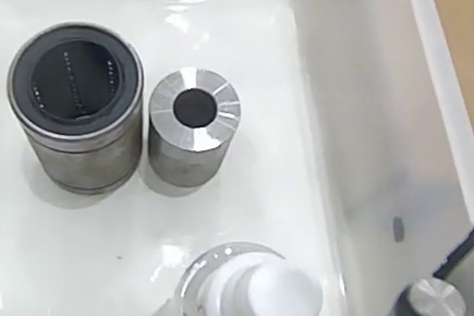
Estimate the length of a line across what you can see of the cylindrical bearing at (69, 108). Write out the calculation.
True size ~ 4.8 cm
Edge pixels: (13, 108), (142, 108)
Size in the image = 142 - 13 = 129 px
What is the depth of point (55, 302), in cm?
23.8
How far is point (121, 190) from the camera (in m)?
0.259
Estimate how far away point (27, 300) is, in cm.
23.8
